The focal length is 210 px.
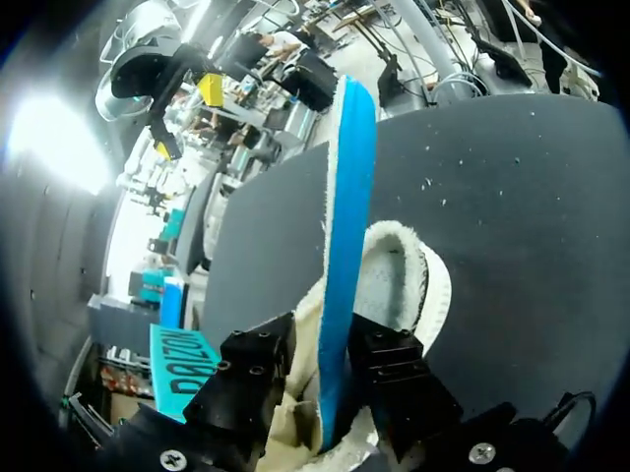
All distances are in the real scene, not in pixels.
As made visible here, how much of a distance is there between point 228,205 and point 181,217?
218.2 centimetres

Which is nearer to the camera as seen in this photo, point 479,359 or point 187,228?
point 479,359

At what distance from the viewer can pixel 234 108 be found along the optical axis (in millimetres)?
1564

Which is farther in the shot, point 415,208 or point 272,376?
point 415,208

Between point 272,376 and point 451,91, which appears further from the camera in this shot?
point 451,91

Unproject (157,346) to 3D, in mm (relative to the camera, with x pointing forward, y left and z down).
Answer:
(284, 331, 212)

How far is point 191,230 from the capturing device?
110.5 centimetres

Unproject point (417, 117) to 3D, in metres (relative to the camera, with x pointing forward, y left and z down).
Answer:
(0.181, -0.106, -0.137)

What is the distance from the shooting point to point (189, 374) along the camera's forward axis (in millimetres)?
241

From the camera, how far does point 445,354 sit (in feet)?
0.368

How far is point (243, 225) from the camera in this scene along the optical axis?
1.385ft

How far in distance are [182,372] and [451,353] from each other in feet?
1.219

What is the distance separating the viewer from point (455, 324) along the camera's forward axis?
4.53 inches

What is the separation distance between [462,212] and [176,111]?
1.777m

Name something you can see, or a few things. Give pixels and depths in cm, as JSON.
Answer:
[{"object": "insole", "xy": [349, 198], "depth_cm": 6.9}]

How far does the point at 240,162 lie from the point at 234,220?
267.6 cm

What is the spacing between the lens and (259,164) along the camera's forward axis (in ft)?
7.983

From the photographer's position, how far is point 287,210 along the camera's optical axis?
0.305 meters
